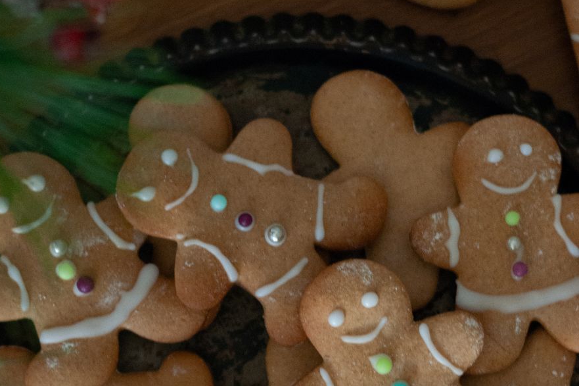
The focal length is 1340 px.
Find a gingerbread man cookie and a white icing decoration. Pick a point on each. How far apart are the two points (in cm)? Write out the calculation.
Gingerbread man cookie: pixel (244, 217), depth: about 40.0 cm
White icing decoration: pixel (110, 317), depth: about 40.7 cm
Gap in the image plane: about 5.1 cm
Depth gap = 40.7 - 40.0 = 0.7 cm
Total distance = sqrt(gap in the image plane^2 + depth gap^2) = sqrt(5.1^2 + 0.7^2) = 5.1 cm
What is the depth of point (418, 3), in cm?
43.5
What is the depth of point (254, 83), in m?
0.42
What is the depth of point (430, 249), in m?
0.40
